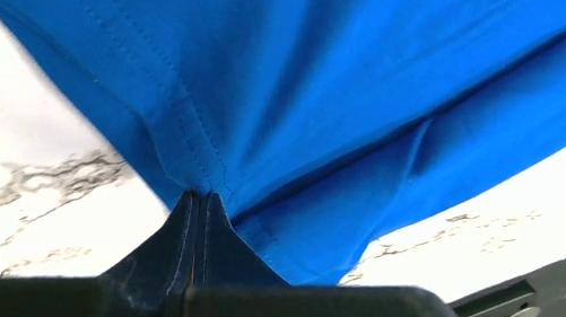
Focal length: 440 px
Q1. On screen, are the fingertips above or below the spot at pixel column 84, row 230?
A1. Above.

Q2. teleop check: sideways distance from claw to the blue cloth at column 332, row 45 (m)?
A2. Right 0.041 meters.

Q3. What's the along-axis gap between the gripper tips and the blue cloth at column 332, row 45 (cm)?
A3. 3.0 centimeters.

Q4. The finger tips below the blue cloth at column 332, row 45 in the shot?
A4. Yes.

